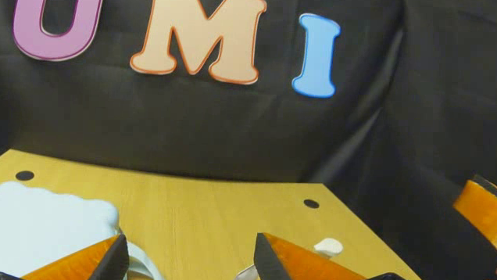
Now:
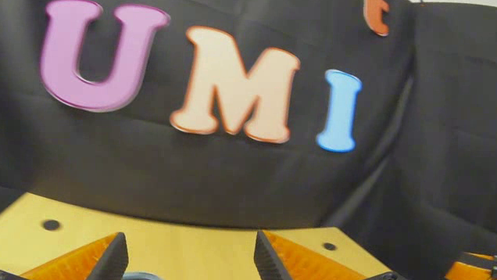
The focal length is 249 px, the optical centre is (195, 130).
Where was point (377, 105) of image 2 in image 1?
[362, 53]
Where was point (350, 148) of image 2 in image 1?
[331, 93]
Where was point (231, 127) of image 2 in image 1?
[192, 67]
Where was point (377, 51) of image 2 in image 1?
[360, 0]
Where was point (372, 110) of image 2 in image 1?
[355, 57]
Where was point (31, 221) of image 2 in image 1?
[7, 174]
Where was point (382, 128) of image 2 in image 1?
[370, 78]
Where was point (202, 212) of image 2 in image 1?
[172, 160]
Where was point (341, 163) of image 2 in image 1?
[322, 110]
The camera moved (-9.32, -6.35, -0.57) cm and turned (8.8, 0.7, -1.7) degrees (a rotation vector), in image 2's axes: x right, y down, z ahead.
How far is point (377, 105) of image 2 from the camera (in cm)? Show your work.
Match in image 1: (362, 53)
Lens distortion: too large to triangulate
Depth ≈ 65.7 cm
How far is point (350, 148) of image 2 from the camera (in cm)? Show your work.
Match in image 1: (331, 93)
Lens distortion: too large to triangulate
Depth ≈ 66.3 cm
